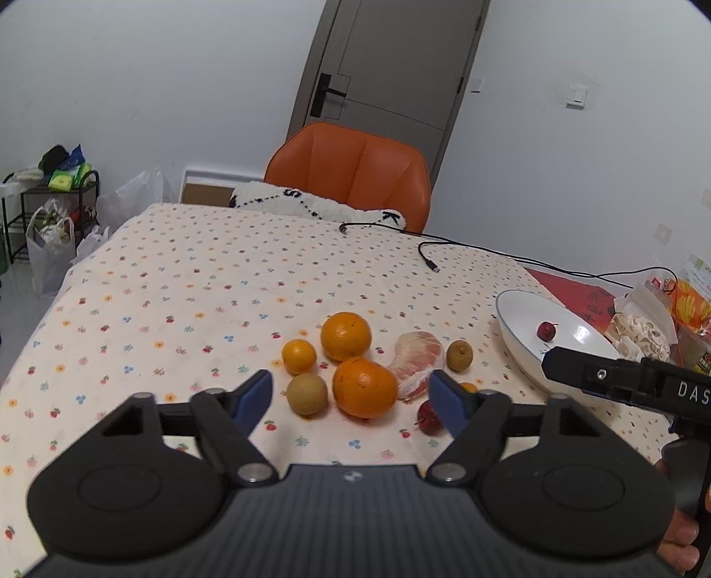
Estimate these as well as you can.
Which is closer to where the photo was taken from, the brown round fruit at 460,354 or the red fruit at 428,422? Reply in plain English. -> Of the brown round fruit at 460,354 and the red fruit at 428,422, the camera is closer to the red fruit.
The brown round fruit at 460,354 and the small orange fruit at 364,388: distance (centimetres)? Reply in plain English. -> The brown round fruit at 460,354 and the small orange fruit at 364,388 sit about 11.6 centimetres from each other.
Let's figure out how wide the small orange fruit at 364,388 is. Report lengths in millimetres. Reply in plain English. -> Measured across, the small orange fruit at 364,388 comes to 42 millimetres.
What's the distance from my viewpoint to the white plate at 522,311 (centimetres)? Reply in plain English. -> The estimated depth of the white plate at 522,311 from the camera is 38.3 centimetres.
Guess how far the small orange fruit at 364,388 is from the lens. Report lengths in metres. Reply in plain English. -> The camera is separated from the small orange fruit at 364,388 by 0.194 metres.
